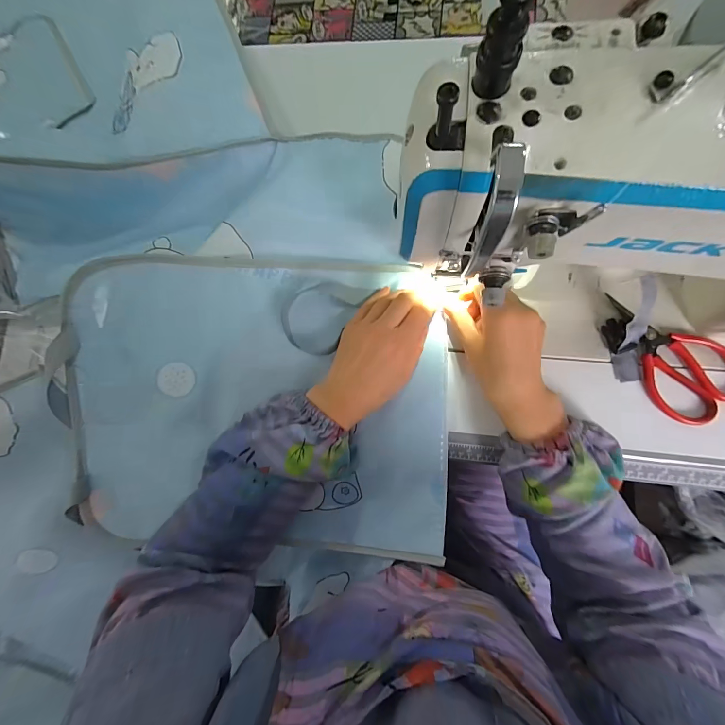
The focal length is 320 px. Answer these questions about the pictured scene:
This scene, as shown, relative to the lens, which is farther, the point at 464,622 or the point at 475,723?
the point at 464,622

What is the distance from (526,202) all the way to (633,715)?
0.36 meters

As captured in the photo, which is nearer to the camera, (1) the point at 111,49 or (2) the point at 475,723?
(2) the point at 475,723

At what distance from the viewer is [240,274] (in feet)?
1.23

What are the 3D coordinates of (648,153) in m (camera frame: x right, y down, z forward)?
(0.134, -0.098, 0.151)

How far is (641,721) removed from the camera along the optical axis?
22.4cm

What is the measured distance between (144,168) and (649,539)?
643 millimetres

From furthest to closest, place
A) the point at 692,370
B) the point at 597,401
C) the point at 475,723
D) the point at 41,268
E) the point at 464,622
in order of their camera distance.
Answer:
1. the point at 597,401
2. the point at 41,268
3. the point at 692,370
4. the point at 464,622
5. the point at 475,723

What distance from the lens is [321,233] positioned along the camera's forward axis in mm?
378

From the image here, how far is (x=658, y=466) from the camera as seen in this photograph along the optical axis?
1.145 ft

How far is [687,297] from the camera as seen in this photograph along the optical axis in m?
0.35

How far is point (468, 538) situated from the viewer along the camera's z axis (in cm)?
46.6

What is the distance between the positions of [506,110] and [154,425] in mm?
433

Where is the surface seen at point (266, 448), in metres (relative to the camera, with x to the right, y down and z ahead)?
(-0.093, 0.083, 0.311)

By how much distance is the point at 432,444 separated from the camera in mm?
365

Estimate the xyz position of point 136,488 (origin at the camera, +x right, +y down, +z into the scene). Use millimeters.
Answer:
(-263, 147, 375)

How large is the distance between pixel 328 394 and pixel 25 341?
1.409ft

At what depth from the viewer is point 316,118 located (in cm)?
39.7

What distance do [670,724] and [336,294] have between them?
432 millimetres

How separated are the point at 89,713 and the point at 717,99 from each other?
1.613 feet

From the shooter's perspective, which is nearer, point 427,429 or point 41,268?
point 427,429

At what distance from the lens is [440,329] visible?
37.1cm

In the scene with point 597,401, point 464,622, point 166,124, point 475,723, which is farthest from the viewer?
point 597,401
